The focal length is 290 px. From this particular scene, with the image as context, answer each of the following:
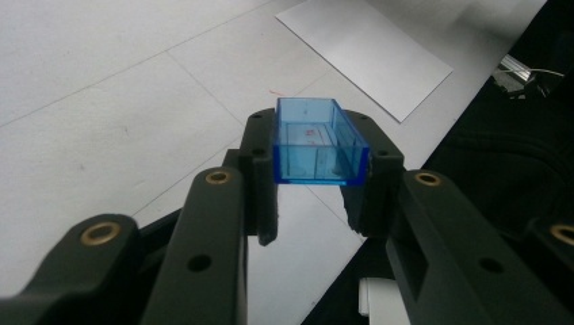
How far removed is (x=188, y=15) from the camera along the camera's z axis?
24.6cm

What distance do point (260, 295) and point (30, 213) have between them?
13.0 cm

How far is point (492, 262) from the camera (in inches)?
2.16

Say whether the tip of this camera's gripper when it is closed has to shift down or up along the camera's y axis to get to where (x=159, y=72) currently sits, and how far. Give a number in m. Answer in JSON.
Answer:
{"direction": "up", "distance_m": 0.061}

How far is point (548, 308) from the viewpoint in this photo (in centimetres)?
4.6

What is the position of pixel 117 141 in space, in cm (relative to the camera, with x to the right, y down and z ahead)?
(-10.6, -1.3, 18.3)

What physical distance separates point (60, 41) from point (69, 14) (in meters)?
0.029

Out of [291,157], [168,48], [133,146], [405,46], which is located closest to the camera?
[291,157]

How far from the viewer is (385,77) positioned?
0.263 metres

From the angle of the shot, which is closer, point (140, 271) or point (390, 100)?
point (140, 271)

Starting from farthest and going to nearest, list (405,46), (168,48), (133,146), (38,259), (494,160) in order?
1. (405,46)
2. (494,160)
3. (168,48)
4. (133,146)
5. (38,259)

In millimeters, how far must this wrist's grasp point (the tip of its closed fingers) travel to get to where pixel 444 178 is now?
48

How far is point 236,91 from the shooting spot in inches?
8.69

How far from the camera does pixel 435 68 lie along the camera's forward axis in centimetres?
28.6

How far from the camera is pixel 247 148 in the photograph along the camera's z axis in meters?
0.089

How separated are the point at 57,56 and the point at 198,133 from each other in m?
0.112

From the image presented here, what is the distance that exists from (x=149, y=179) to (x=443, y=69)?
280mm

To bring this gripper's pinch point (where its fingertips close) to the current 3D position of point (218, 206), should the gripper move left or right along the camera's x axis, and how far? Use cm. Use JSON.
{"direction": "left", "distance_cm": 2.1}

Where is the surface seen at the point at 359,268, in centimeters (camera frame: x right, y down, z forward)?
(4.6, 6.7, 18.6)

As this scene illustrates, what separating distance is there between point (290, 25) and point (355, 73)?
2.95 inches

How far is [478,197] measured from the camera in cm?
23.8

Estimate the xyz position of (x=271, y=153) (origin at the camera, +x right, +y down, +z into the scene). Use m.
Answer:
(-0.005, -0.003, 0.085)

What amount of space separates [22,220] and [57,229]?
1.8 cm

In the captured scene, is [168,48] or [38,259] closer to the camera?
[38,259]

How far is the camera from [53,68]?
196mm

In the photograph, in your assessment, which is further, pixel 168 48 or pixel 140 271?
pixel 168 48

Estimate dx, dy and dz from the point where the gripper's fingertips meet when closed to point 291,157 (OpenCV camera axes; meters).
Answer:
(-0.003, 0.003, -0.021)
